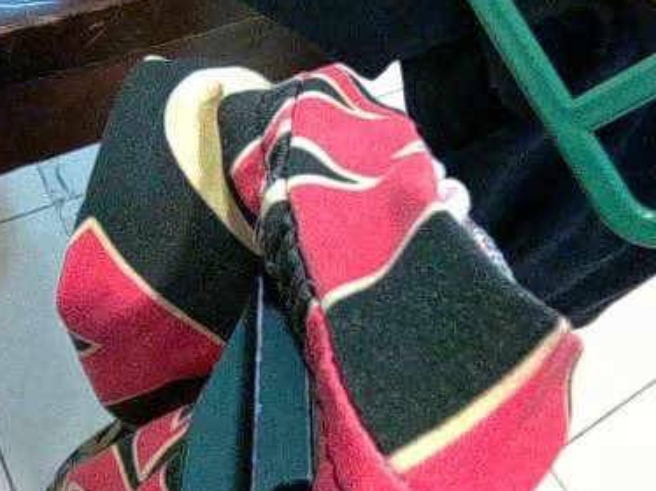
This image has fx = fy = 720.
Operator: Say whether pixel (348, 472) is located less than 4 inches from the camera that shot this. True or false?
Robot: True.
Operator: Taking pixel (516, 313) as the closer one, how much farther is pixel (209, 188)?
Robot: About 1.8 inches.
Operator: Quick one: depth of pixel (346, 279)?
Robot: About 2.9 inches.
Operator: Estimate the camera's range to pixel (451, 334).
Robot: About 2.6 inches.
